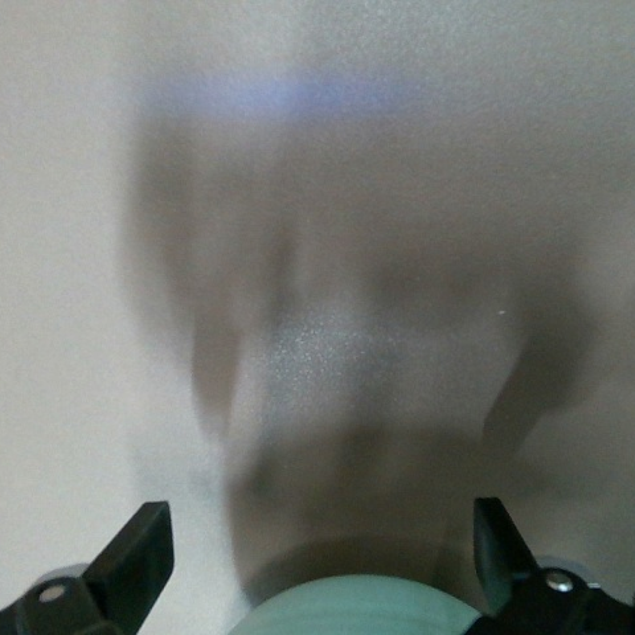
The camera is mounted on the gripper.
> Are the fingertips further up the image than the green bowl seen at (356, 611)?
Yes.
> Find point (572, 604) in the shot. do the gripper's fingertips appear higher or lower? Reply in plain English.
In the shot, the gripper's fingertips appear higher than point (572, 604).
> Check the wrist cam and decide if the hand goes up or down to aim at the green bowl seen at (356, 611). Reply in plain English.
In the camera picture, the vertical way to aim at the green bowl seen at (356, 611) is down.
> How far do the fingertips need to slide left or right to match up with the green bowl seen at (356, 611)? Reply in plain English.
For the fingers to line up with the green bowl seen at (356, 611), the hand should shift 10 mm right.
